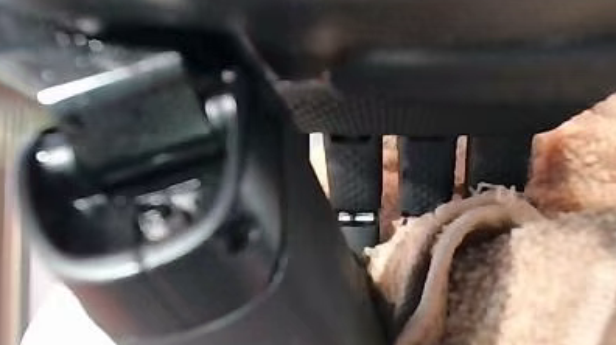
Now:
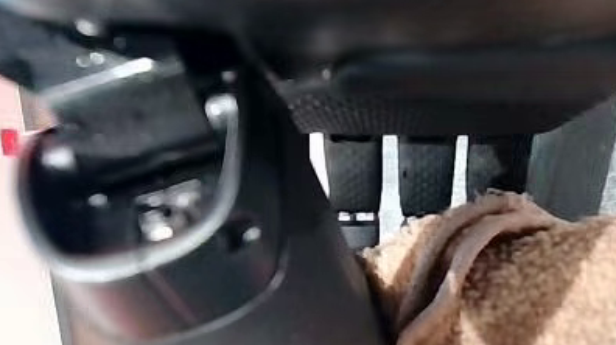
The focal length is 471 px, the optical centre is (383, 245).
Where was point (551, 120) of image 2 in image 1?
on the gripper
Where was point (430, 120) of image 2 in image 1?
on the gripper
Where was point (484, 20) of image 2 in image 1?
on the gripper
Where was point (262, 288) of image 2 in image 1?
on the gripper
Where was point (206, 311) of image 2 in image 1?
on the gripper
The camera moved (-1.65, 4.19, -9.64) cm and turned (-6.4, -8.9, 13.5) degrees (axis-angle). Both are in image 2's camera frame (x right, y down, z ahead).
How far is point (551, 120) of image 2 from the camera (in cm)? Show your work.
Match in image 1: it moves with the camera, so can't triangulate
Depth by eye ~ 8.2 cm
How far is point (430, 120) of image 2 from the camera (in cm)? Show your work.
Match in image 1: it moves with the camera, so can't triangulate
Depth by eye ~ 8.3 cm
